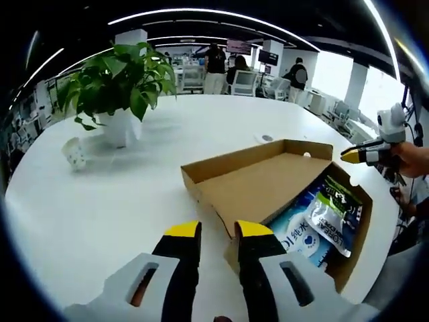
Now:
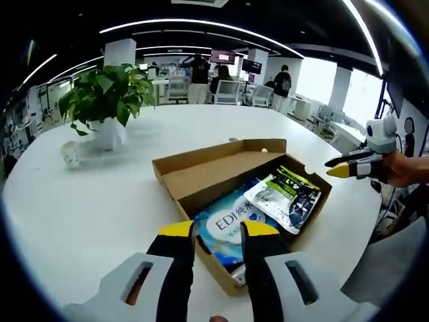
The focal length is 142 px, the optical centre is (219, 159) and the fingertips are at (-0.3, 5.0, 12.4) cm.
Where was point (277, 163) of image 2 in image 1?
[325, 172]
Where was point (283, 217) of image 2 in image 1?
[338, 239]
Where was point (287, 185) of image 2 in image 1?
[337, 200]
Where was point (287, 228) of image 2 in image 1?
[342, 251]
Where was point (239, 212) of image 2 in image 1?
[295, 236]
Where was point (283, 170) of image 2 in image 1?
[331, 181]
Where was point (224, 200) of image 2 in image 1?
[278, 221]
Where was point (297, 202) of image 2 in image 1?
[347, 220]
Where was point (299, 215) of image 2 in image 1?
[349, 235]
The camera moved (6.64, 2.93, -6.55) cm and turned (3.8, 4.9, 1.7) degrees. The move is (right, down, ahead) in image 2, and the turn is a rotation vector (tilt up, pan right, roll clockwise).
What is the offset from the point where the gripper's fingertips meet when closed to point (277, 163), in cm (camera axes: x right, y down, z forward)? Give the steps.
Match in image 1: (325, 172)
Lens distortion: too large to triangulate
Estimated depth: about 32.5 cm
Right of the camera: about 14.1 cm
Down from the camera: about 0.8 cm
From the fingertips = (right, down, depth) - fingertips = (14.1, 0.8, 32.5) - (-0.3, 5.0, 12.4) = (14.4, -4.2, 20.1) cm
Is that point where the fingertips would close? no
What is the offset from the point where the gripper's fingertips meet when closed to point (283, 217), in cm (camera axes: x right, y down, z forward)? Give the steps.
Match in image 1: (338, 239)
Lens distortion: too large to triangulate
Estimated depth: about 20.4 cm
Right of the camera: about 10.5 cm
Down from the camera: about 9.5 cm
From the fingertips = (right, down, depth) - fingertips = (10.5, 9.5, 20.4) - (-0.3, 5.0, 12.4) = (10.8, 4.5, 8.0) cm
Is that point where the fingertips would close? no
